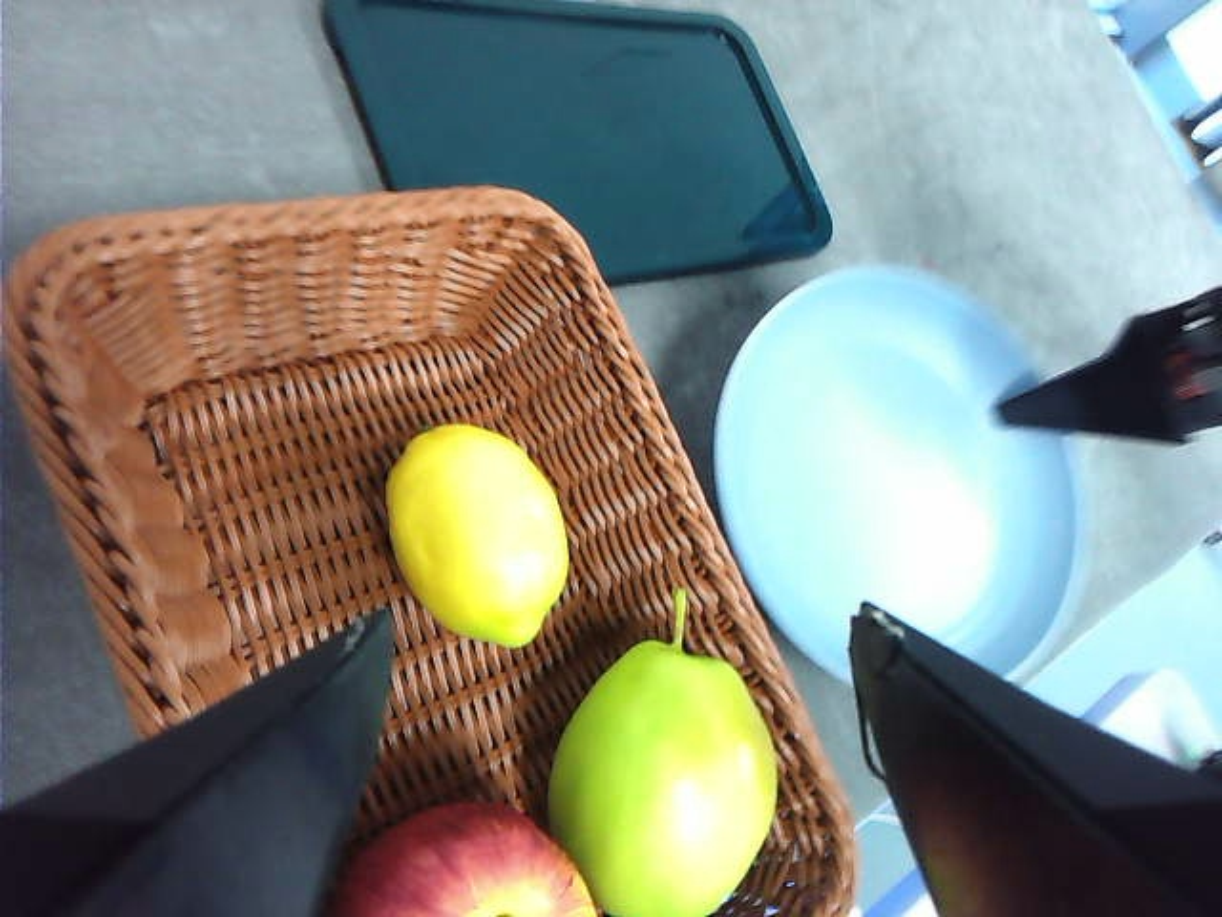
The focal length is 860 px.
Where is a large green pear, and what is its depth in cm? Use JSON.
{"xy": [665, 776], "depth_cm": 26.5}
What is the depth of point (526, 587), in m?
0.280
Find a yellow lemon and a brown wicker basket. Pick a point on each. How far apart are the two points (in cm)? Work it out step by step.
Yellow lemon: at (478, 533), depth ~ 27.7 cm
Brown wicker basket: at (228, 308), depth ~ 29.0 cm
Gap across the image ~ 11.3 cm
Depth gap = 29.0 - 27.7 = 1.3 cm
Total distance = sqrt(gap across the image**2 + depth gap**2) = sqrt(11.3**2 + 1.3**2) = 11.4 cm
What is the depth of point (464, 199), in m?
0.317
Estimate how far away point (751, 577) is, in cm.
38.3
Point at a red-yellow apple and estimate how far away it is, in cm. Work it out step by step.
Position in the image: (470, 872)
Opposite edges: (354, 858), (568, 858)
Span in the image = 568 - 354 = 214 px
Real span ~ 5.8 cm
Depth = focal length * real span / span in the image = 860 * 5.8 / 214 = 23.3 cm
